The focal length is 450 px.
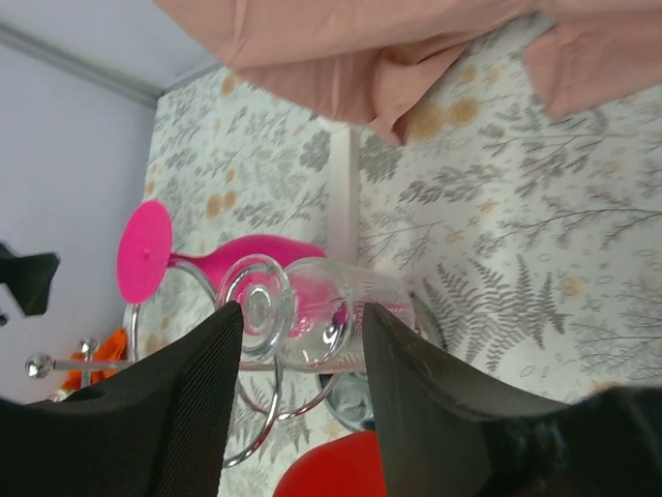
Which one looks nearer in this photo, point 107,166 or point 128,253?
point 128,253

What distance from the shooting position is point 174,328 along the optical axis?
2.282 feet

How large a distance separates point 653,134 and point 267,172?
0.42m

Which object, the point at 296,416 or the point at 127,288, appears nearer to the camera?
the point at 127,288

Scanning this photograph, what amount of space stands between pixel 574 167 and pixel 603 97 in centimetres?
5.5

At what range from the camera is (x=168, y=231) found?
29.2cm

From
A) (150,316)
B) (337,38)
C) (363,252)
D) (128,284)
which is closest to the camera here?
(128,284)

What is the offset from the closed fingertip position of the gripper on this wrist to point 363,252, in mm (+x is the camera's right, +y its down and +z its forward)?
(44, -16, 337)

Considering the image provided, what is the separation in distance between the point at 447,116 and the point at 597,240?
18.3 centimetres

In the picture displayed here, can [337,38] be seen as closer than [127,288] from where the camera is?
No

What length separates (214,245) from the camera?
662mm

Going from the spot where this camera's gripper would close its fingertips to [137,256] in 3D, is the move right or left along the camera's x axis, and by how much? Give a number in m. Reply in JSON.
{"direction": "left", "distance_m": 0.131}

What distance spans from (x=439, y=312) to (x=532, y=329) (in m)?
0.08

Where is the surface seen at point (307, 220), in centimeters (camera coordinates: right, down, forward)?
(-3.0, -3.5, 54.8)

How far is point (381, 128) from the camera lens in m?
0.47

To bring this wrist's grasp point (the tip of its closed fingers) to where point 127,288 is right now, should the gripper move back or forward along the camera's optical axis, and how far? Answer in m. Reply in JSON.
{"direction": "forward", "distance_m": 0.164}

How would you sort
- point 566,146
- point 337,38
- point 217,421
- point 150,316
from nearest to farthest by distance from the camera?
point 217,421, point 337,38, point 566,146, point 150,316

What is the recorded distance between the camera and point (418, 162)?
46.4 cm

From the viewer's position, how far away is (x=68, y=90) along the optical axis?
0.79 meters

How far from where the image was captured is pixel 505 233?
1.295 feet

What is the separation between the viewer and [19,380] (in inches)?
28.33

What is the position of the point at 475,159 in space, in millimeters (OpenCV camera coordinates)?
(133, -82, 424)

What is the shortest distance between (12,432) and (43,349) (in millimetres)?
874

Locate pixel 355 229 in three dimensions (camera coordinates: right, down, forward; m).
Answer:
(0.025, -0.021, 0.491)

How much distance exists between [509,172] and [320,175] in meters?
0.23

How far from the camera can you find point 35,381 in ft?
2.42

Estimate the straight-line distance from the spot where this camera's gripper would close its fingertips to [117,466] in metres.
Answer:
0.10
